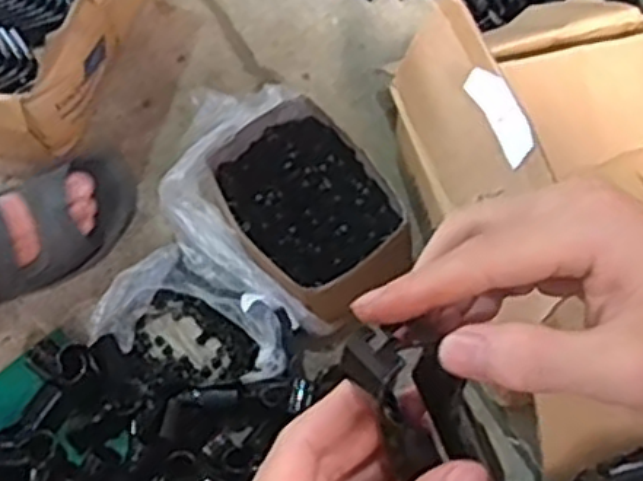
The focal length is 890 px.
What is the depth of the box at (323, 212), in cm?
91.2
